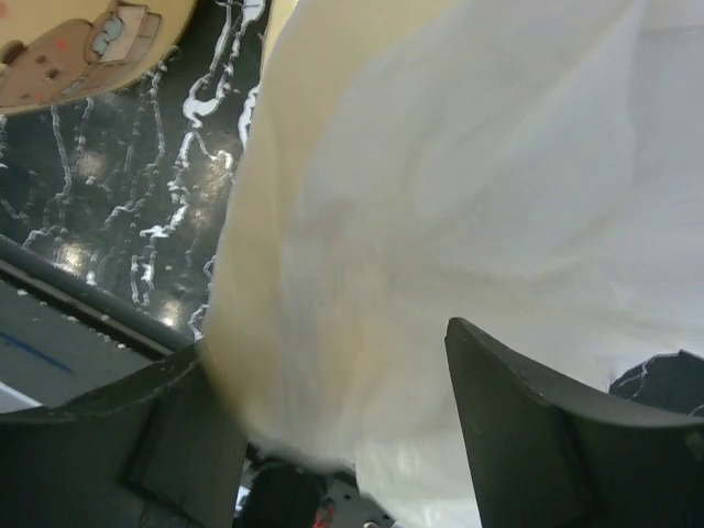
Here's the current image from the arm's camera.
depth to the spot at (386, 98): 24.3 centimeters
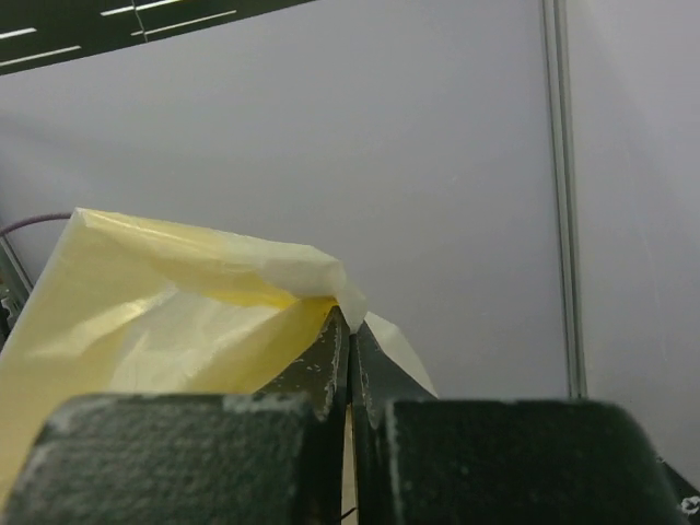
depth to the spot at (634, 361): 81.1 centimeters
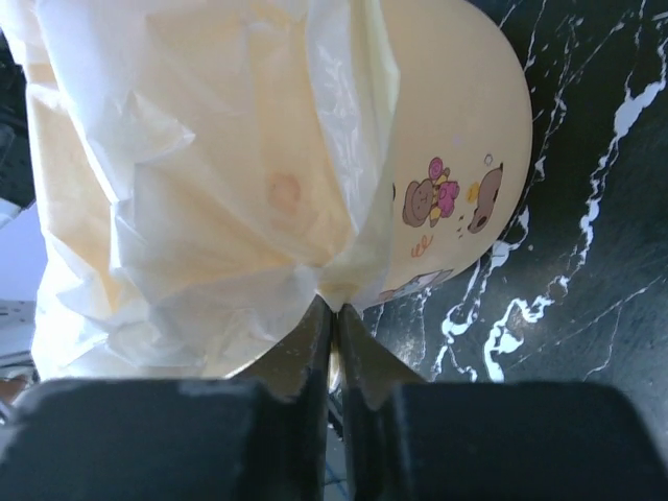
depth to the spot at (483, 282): 29.1 centimeters
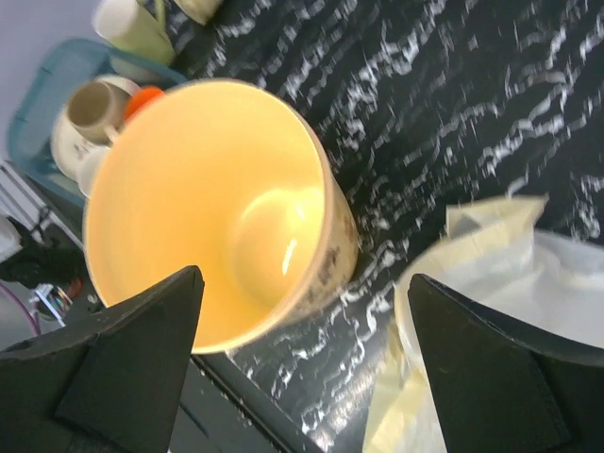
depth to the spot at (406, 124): 52.5 centimeters
